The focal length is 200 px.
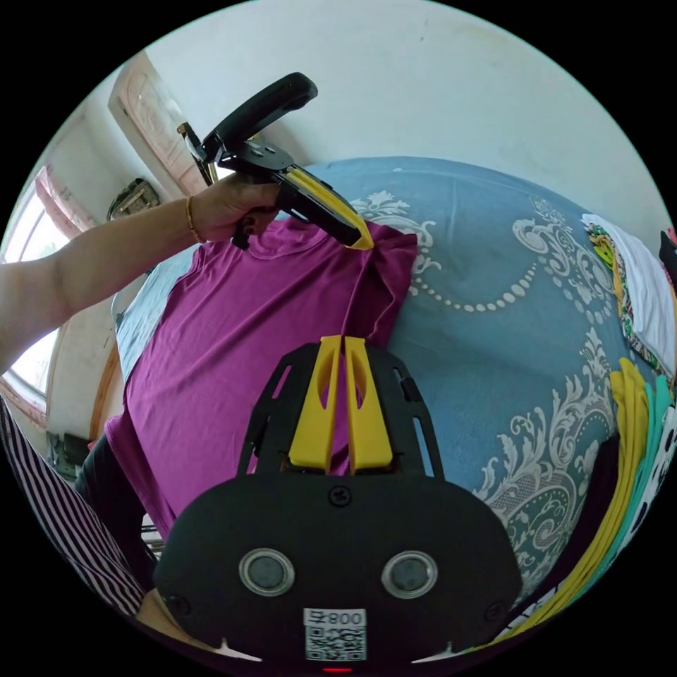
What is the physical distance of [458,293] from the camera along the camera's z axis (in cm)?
22.2

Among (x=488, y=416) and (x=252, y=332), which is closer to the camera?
(x=488, y=416)

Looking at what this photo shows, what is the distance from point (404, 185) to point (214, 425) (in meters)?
0.615

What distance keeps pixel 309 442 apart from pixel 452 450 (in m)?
0.161

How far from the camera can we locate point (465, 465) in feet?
0.469

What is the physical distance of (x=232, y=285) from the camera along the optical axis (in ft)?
1.197

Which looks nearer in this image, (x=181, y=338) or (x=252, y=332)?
(x=252, y=332)

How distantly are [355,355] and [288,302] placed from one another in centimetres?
21.7

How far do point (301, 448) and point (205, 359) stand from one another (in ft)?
1.045

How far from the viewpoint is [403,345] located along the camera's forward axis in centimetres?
21.4

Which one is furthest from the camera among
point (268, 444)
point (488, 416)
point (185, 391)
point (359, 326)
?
point (185, 391)

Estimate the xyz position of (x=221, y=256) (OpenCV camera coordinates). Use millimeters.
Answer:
(-326, -240, 451)

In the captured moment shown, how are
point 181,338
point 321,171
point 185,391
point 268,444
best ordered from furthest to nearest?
point 321,171
point 181,338
point 185,391
point 268,444

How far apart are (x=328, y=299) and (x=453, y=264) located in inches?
7.35

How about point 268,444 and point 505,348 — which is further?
point 505,348

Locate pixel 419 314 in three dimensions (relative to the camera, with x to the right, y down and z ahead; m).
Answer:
(0.096, -0.036, 0.225)

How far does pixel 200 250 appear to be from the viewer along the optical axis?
1.575ft

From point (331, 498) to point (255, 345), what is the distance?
26.3 centimetres

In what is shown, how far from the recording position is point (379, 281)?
257 mm

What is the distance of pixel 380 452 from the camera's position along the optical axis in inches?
2.43

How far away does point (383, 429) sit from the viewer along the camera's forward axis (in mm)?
69

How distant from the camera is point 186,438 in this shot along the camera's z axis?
238 mm

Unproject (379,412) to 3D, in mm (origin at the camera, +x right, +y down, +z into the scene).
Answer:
(15, 27, 75)
